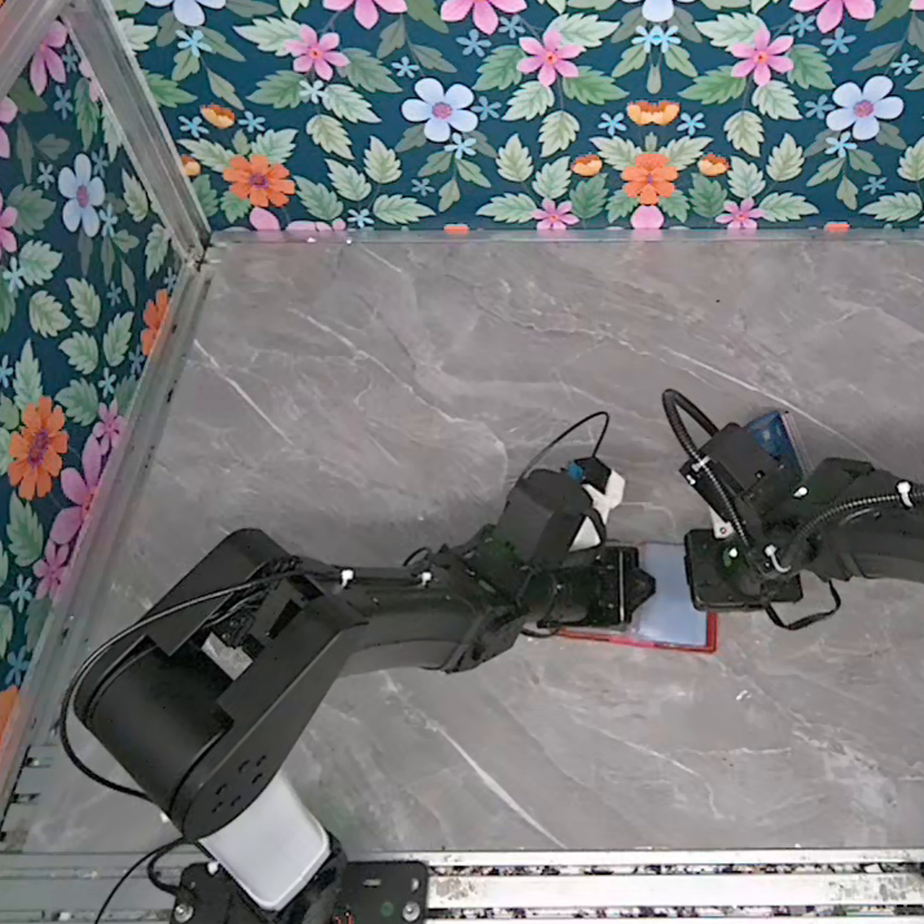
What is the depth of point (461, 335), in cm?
114.0
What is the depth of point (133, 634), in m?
0.488
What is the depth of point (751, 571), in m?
0.779
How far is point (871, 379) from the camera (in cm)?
109.3
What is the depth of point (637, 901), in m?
0.771
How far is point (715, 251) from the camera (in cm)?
122.3
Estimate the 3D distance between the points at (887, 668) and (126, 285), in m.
0.947
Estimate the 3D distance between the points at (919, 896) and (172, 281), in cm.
108.1
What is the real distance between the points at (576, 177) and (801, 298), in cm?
32.0
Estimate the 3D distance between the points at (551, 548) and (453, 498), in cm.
29.1
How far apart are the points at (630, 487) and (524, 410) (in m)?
0.151
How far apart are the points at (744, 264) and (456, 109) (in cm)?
40.4
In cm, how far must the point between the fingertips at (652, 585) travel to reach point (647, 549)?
4.3
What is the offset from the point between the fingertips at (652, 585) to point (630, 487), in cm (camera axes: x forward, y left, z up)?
10.0, 1.8, 7.7
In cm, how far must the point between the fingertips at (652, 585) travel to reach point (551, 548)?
21.6
